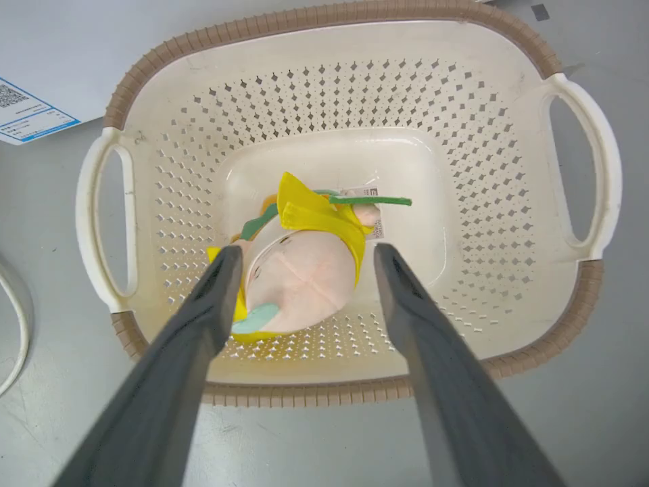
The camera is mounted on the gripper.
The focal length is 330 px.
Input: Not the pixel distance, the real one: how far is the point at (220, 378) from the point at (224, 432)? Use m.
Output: approximately 0.200m
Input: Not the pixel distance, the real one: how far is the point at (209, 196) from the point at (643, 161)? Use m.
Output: approximately 0.477m
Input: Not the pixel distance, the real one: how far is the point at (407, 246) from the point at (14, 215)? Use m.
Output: approximately 0.453m
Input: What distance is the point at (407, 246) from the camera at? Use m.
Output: approximately 0.344m
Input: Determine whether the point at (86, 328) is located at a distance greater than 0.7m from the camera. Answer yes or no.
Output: no
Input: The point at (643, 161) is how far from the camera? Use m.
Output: approximately 0.356m
